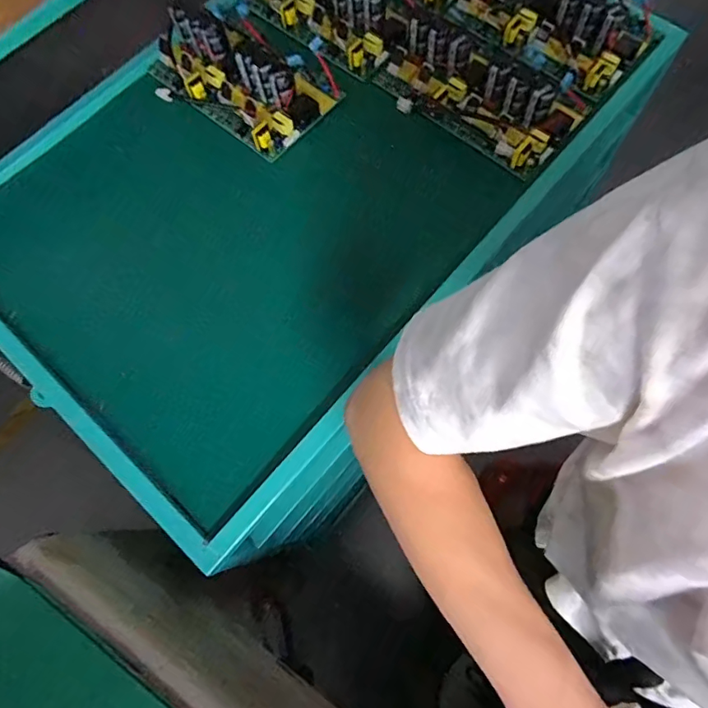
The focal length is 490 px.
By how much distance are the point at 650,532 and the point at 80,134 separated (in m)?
0.808

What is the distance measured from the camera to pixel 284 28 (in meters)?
0.680

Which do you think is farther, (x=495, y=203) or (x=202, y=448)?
(x=495, y=203)

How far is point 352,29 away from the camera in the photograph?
653mm

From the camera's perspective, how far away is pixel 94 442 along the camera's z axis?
0.486 meters

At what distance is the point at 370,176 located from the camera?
0.622m

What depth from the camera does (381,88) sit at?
24.98 inches

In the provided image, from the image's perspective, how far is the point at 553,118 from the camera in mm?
573

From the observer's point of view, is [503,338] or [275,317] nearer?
[503,338]

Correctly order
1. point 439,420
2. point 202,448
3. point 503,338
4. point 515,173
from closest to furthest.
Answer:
point 503,338, point 439,420, point 202,448, point 515,173

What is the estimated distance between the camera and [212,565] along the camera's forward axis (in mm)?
450

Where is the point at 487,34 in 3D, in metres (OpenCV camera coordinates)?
(0.182, -0.438, 0.652)

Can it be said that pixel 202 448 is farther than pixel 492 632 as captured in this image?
Yes

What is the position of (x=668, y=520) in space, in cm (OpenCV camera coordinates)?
(15.6, 8.3, 24.0)

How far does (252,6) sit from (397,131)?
0.312m

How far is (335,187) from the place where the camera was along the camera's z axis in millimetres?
621

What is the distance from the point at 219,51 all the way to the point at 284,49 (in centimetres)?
9.3

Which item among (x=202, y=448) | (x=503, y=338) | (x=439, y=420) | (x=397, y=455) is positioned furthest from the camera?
(x=202, y=448)

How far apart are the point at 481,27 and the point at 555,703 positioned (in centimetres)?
74.9

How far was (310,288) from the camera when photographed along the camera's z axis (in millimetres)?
618

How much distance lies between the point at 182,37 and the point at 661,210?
709 mm

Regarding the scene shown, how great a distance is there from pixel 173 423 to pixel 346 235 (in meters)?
0.306

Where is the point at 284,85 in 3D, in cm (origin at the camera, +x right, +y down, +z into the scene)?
(-8.4, -32.6, 58.6)
